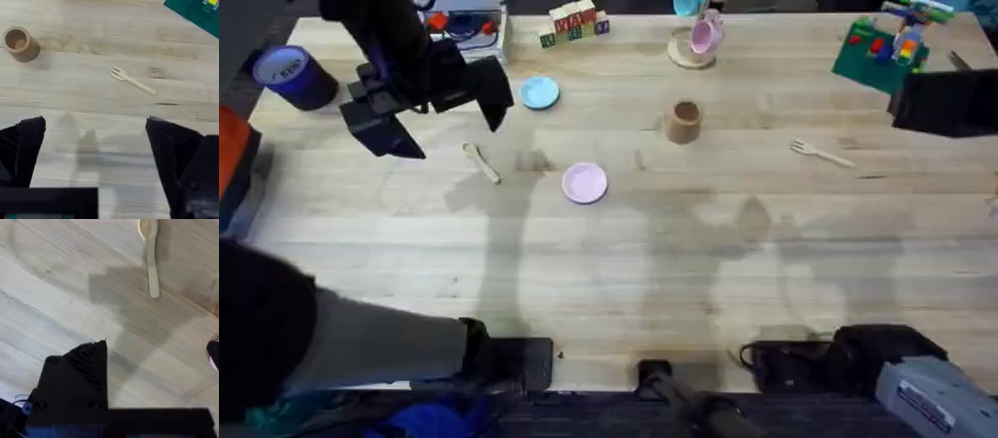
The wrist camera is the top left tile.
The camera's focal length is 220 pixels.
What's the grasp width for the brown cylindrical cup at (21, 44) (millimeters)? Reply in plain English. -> The width across the brown cylindrical cup at (21, 44) works out to 55 millimeters.
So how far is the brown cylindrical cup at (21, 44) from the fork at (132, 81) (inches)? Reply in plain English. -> The distance of the brown cylindrical cup at (21, 44) from the fork at (132, 81) is about 10.2 inches.
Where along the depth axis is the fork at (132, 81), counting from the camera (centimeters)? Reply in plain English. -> The fork at (132, 81) sits 50.0 centimeters from the camera.
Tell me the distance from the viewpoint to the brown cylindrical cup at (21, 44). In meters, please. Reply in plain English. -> The range from the camera to the brown cylindrical cup at (21, 44) is 0.486 meters.
